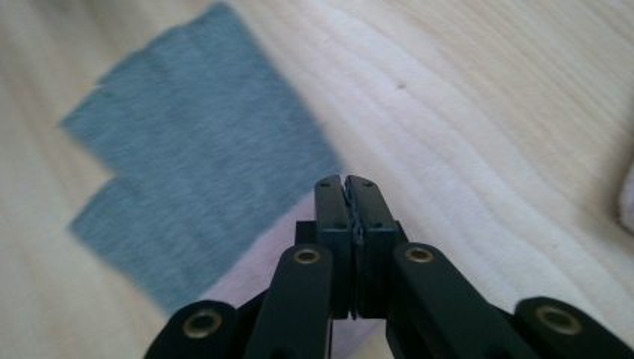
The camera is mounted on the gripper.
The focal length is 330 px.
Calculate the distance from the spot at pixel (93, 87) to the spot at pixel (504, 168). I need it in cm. Approx. 18.9 cm
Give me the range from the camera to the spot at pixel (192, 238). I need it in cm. Approx. 13.3 cm
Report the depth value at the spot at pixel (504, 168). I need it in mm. Approx. 137 mm
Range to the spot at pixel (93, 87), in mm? Approx. 152 mm
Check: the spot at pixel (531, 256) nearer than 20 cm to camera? Yep
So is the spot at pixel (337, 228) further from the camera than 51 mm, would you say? Yep
